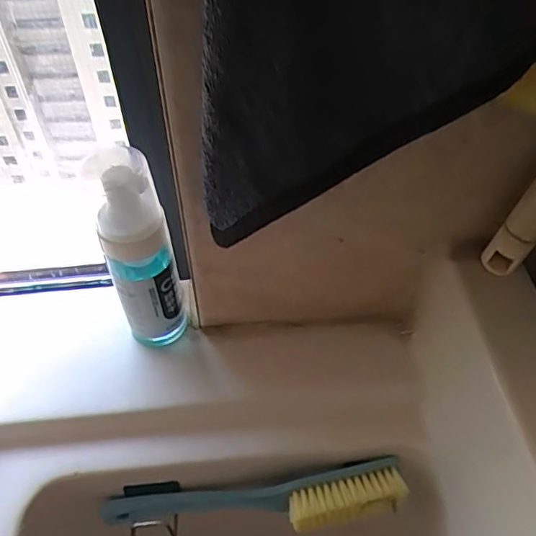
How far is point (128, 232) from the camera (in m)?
0.378
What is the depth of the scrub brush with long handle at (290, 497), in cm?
41.8
